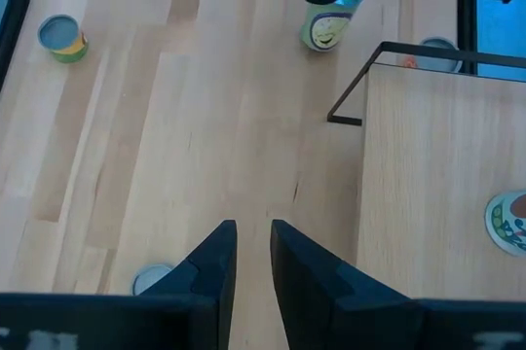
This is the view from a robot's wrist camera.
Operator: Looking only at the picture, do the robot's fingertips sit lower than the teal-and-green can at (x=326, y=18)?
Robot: Yes.
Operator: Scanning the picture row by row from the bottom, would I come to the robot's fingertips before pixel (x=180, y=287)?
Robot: No.
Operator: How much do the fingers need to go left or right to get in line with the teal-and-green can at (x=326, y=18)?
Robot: My estimate is 13.3 centimetres to the right.
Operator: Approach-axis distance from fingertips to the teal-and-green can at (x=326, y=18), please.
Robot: 38.4 centimetres in the pointing direction.
